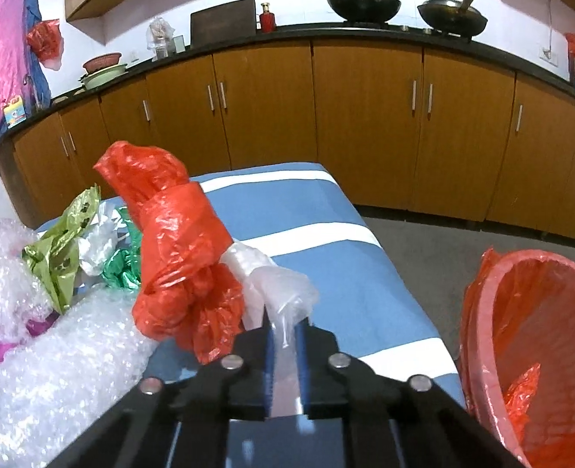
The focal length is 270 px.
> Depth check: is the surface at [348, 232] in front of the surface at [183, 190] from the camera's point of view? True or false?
False.
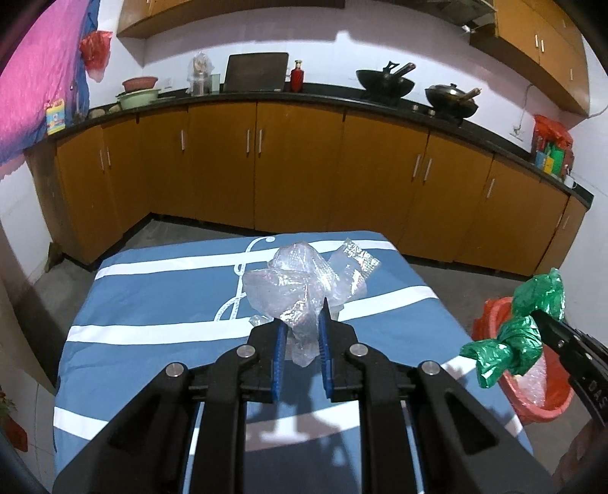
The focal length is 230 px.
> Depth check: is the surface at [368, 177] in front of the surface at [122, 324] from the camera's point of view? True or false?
False.
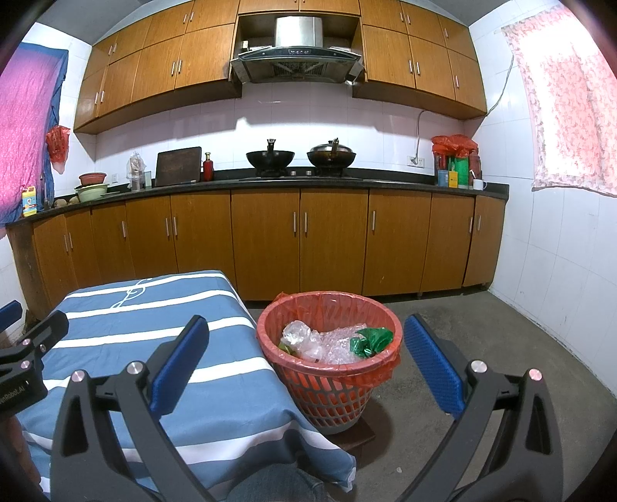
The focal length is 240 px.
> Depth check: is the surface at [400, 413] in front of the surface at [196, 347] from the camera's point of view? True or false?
False.
